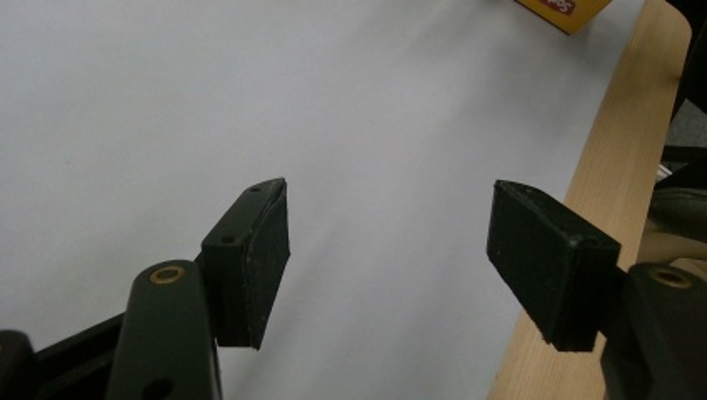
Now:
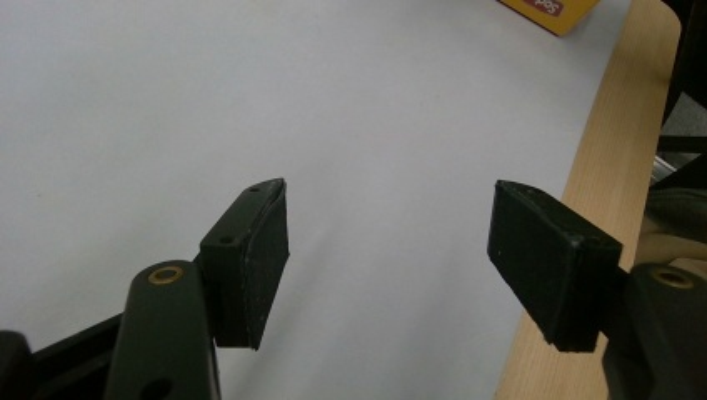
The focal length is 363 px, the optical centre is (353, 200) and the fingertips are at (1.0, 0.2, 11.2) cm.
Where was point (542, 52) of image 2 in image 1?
[553, 49]
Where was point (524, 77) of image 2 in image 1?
[534, 74]
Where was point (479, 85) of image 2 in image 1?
[489, 81]
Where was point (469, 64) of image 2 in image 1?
[480, 59]
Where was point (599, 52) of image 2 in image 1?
[609, 51]
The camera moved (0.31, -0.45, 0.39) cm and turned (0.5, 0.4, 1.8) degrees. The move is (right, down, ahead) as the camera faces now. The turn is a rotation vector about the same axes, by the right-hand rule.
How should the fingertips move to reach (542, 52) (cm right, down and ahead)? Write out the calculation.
Same point in image 1: (553, 49)
Lens distortion: small
Corrected for the turn = (553, 49) rotated by (-0.5, -0.4, -1.8) degrees = (544, 47)
Parallax in y = 47 − 52 = -5 px, too small to triangulate
Estimated depth ≈ 25.8 cm
Right of the camera ≈ 13.6 cm
Down from the camera ≈ -10.6 cm
From the fingertips = (right, down, depth) − fingertips = (13.6, -10.6, 25.8) − (1.0, 0.2, 11.2) = (12.6, -10.8, 14.6) cm
Between the fingers? no
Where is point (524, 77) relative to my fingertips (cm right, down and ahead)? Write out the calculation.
Same point in image 1: (534, 74)
Lens distortion: small
Corrected for the turn = (534, 74) rotated by (-0.5, -0.4, -1.8) degrees = (526, 72)
Parallax in y = 72 − 77 = -5 px, too small to triangulate
Estimated depth ≈ 24.4 cm
Right of the camera = (x − centre x) × depth ÷ focal length = (524 − 353) × 24.4 ÷ 363 = 11.5 cm
Down from the camera = (y − centre y) × depth ÷ focal length = (77 − 200) × 24.4 ÷ 363 = -8.3 cm
From the fingertips = (right, down, depth) − fingertips = (11.5, -8.3, 24.4) − (1.0, 0.2, 11.2) = (10.5, -8.5, 13.2) cm
Between the fingers? no
